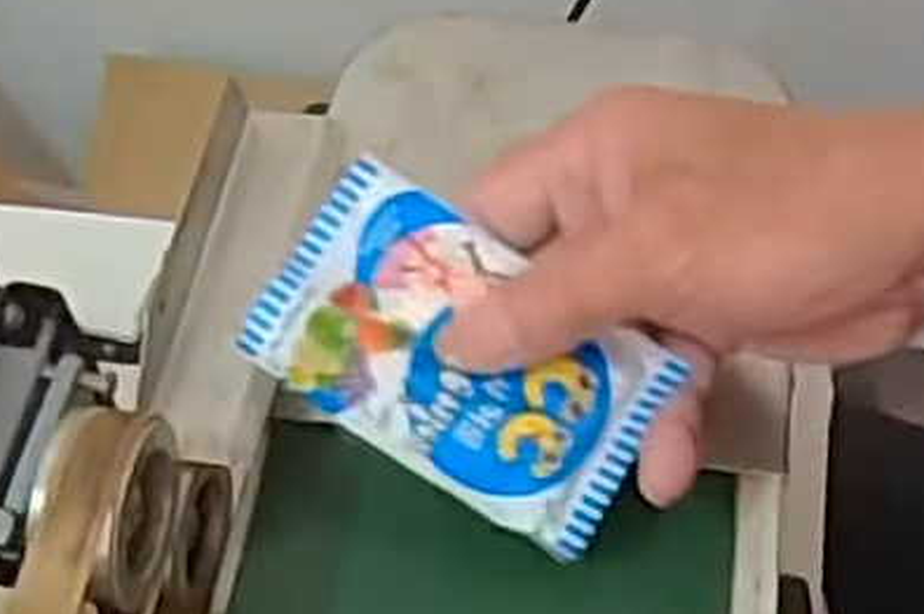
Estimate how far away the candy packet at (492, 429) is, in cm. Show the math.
Edges: (281, 263), (633, 475)
Physical size ≈ 10.8 cm
Apparent size = sqrt((633 - 281)^2 + (475 - 263)^2) = 411 px
Focal length ≈ 1460 px
Distance = focal length * physical size / apparent size = 1460 * 10.8 / 411 = 38.4 cm
